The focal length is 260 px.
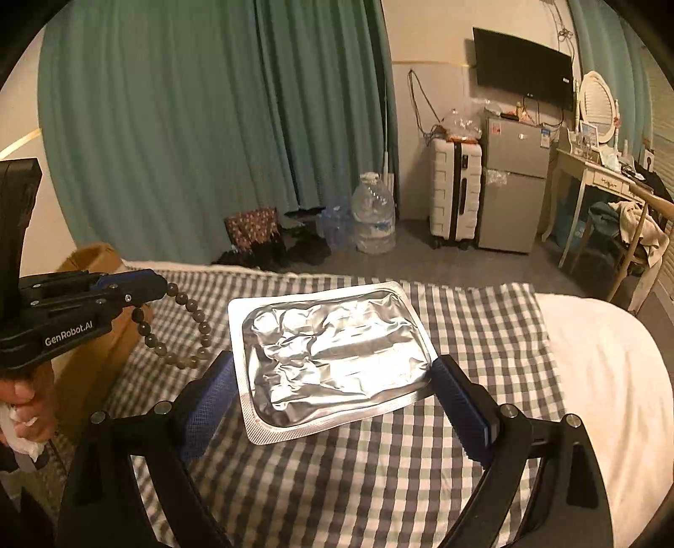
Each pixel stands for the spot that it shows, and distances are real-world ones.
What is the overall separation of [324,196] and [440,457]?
77.19 inches

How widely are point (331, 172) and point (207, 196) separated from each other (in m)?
0.938

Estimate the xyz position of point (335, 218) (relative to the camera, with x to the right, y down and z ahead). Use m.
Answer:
(-0.012, -0.369, 1.449)

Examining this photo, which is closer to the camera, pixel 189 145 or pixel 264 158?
pixel 189 145

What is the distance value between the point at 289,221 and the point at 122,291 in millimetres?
1704

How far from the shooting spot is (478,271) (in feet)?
4.091

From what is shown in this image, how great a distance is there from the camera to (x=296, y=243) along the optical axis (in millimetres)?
1513

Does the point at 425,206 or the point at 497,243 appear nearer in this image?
the point at 497,243

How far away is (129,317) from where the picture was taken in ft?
0.943

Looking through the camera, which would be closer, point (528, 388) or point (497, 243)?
point (528, 388)

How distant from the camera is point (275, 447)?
0.618ft

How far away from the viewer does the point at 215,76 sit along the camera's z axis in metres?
1.020

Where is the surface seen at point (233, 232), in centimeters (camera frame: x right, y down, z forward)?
(-65.0, -31.5, 150.6)

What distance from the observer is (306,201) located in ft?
6.506

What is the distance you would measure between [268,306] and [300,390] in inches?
1.70

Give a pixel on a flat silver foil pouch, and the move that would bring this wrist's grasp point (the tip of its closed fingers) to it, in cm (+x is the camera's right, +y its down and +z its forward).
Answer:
(328,358), offset (-0.5, -0.4, -1.8)

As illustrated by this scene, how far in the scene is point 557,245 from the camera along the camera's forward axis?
51.27 inches

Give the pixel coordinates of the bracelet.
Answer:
(185, 328)

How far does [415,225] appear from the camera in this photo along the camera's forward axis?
1670mm
